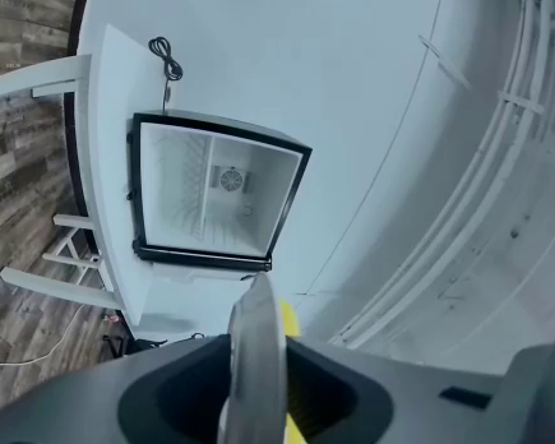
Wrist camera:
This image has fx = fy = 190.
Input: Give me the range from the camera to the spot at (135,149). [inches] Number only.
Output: 15.9
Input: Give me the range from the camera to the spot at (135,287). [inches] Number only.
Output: 22.1
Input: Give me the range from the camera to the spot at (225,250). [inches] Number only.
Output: 25.2
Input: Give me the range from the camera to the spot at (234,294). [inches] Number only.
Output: 71.3
